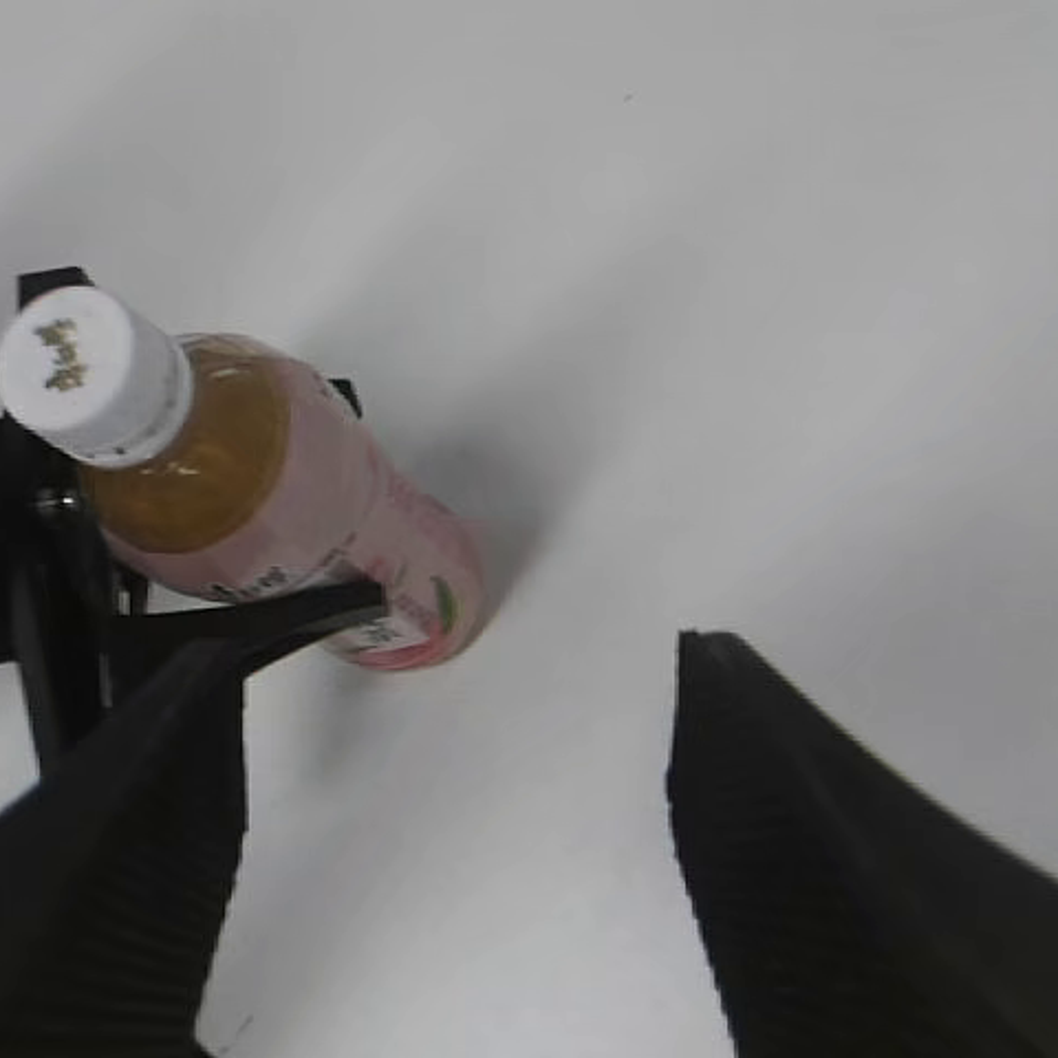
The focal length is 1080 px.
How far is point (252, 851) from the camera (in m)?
0.379
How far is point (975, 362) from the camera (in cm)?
37.2
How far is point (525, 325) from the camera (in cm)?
42.3
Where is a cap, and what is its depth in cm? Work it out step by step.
Location: (91, 375)
Edges: (50, 441), (137, 316)
Size in pixels = sqrt((137 - 50)^2 + (441 - 316)^2) = 152 px
Actual size ≈ 2.8 cm
Depth = focal length * actual size / size in pixels = 1080 * 2.8 / 152 = 19.9 cm
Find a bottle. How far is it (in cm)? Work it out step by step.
Location: (236, 483)
Edges: (189, 593), (294, 360)
Size in pixels = sqrt((294 - 189)^2 + (593 - 360)^2) = 256 px
Actual size ≈ 5.8 cm
Depth = focal length * actual size / size in pixels = 1080 * 5.8 / 256 = 24.5 cm
